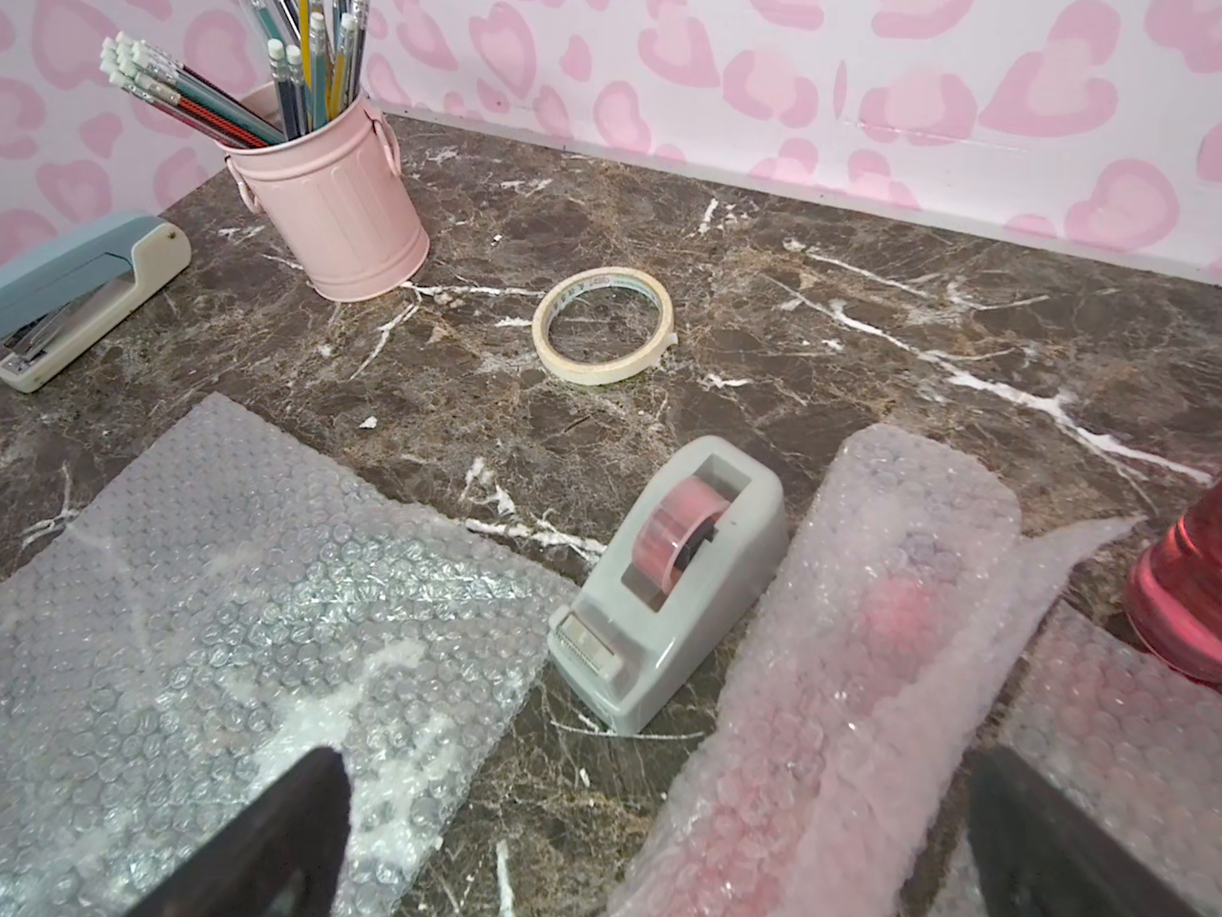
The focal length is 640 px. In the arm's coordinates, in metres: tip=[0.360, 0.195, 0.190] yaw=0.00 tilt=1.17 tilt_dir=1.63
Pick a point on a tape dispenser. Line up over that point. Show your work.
Tape dispenser: at (665, 587)
Spot straight below the gripper: (716, 887)
Error right in the picture: about -0.017 m
Error up in the picture: about 0.098 m
Picture right, in the arm's axes = (cos(yaw), sin(yaw)) = (cos(0.00), sin(0.00)) = (1.000, 0.000)
Picture up, in the arm's axes = (-sin(yaw), cos(yaw)) = (0.000, 1.000)
Move = error right * picture right + error up * picture up = -0.017 * (1.000, 0.000) + 0.098 * (0.000, 1.000) = (-0.017, 0.098) m
Target = tip + move = (0.360, 0.195) + (-0.017, 0.098) = (0.343, 0.293) m
Distance to move = sqrt((-0.017)^2 + 0.098^2) = 0.099 m
Lined up before the move (within 0.02 m)? 0.099 >= 0.02, so no
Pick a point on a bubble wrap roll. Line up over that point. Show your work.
Bubble wrap roll: at (856, 634)
Spot straight below the gripper: (716, 887)
Error right in the picture: about 0.051 m
Error up in the picture: about 0.066 m
Picture right, in the arm's axes = (cos(yaw), sin(yaw)) = (cos(0.00), sin(0.00)) = (1.000, 0.000)
Picture up, in the arm's axes = (-sin(yaw), cos(yaw)) = (0.000, 1.000)
Move = error right * picture right + error up * picture up = 0.051 * (1.000, 0.000) + 0.066 * (0.000, 1.000) = (0.051, 0.066) m
Target = tip + move = (0.360, 0.195) + (0.051, 0.066) = (0.411, 0.261) m
Distance to move = sqrt(0.051^2 + 0.066^2) = 0.083 m
Lined up before the move (within 0.02 m)? 0.083 >= 0.02, so no
